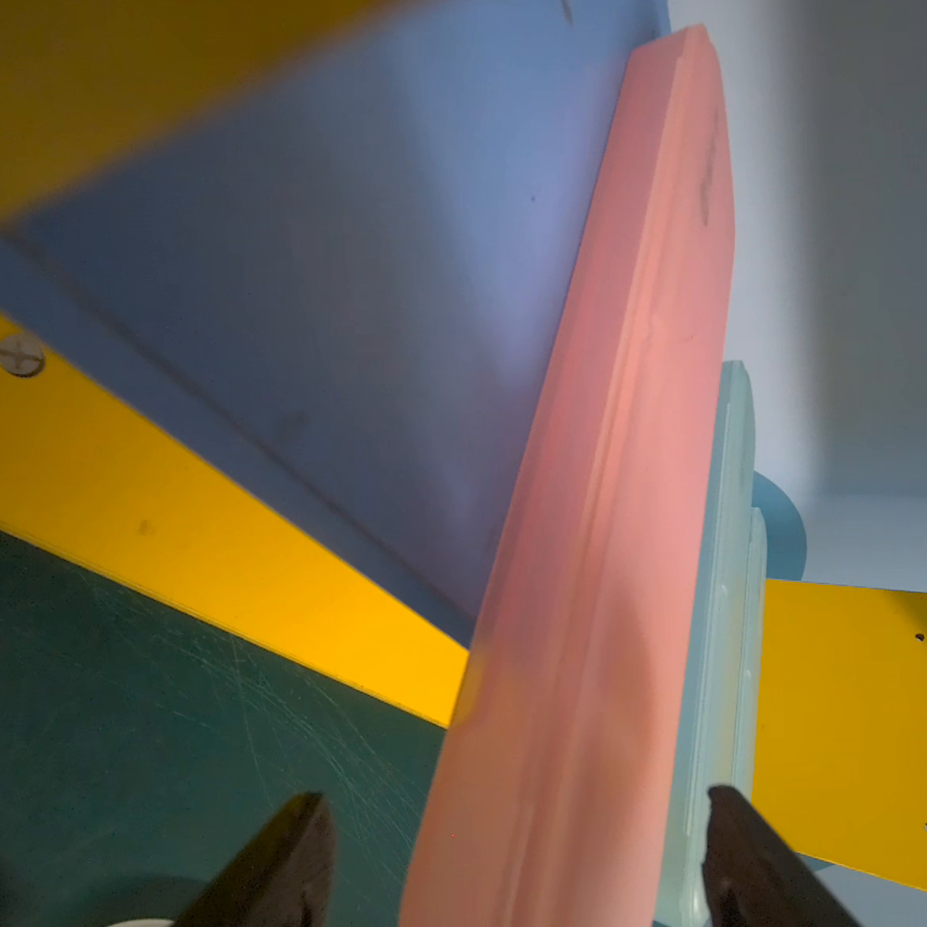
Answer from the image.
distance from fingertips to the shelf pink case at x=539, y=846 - 32 millimeters
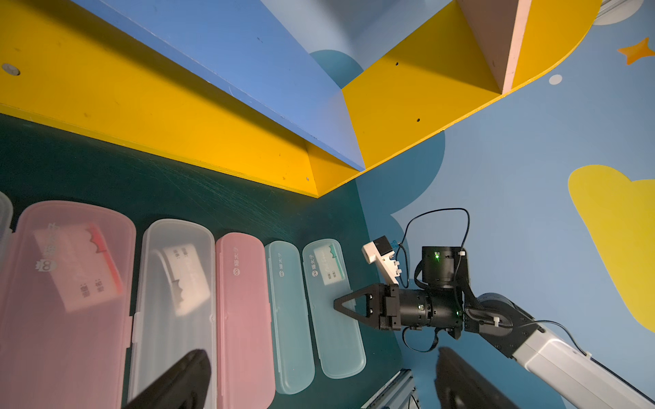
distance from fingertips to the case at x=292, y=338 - 290 millimeters
